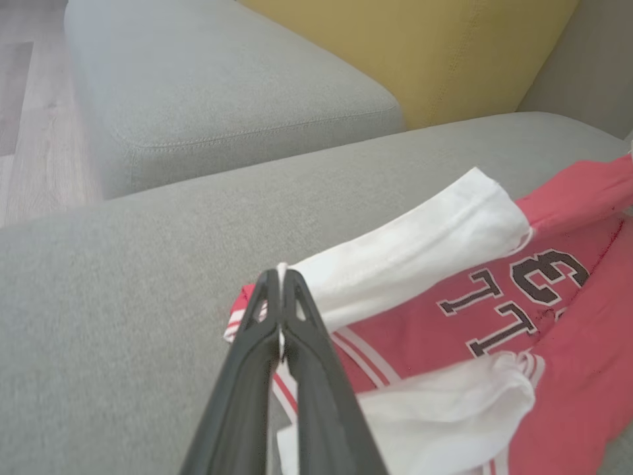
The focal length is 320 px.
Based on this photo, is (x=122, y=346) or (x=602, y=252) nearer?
(x=122, y=346)

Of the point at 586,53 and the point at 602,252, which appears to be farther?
the point at 586,53

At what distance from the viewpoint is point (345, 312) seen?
148mm

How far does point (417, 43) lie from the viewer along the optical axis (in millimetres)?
667

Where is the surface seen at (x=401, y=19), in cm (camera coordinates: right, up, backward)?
(17.2, 44.3, -68.2)

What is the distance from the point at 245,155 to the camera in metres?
0.489

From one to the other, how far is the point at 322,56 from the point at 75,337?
762 millimetres

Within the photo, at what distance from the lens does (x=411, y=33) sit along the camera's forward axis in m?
0.673

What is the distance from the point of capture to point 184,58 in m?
0.602

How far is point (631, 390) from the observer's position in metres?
0.207

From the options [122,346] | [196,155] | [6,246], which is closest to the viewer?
[122,346]

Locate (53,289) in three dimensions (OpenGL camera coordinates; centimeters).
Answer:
(-18.6, -3.7, -20.4)

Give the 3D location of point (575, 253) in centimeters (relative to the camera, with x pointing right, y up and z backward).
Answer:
(22.8, -1.5, -30.2)

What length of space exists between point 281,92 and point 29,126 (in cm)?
104.8

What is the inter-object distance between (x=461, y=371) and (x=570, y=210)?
17.9 cm

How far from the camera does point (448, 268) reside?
6.21 inches

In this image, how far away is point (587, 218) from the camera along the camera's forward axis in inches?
11.33

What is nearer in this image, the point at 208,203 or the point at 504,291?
the point at 504,291

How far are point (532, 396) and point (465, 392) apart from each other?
0.133 ft

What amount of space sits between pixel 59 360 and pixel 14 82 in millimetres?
1731

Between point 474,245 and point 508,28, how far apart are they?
0.651 m

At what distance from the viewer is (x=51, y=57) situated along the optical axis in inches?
57.28

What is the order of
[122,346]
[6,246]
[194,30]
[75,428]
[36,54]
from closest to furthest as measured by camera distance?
[75,428], [122,346], [6,246], [194,30], [36,54]
